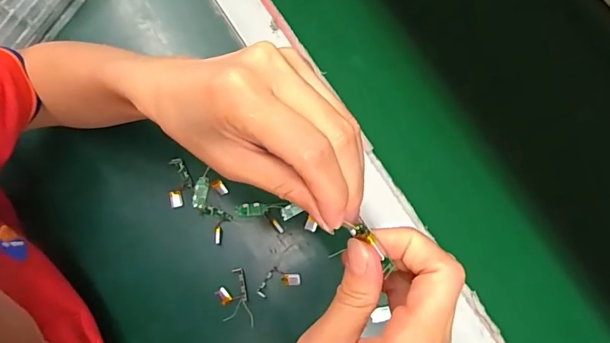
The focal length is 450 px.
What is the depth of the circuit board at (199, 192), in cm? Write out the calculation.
Opposite edges: (203, 176), (197, 208)
True size ~ 3.1 cm
Size in pixels = sqrt((203 - 197)**2 + (208 - 176)**2) = 33 px
Distance = focal length * true size / size in pixels = 450 * 3.1 / 33 = 42.3 cm
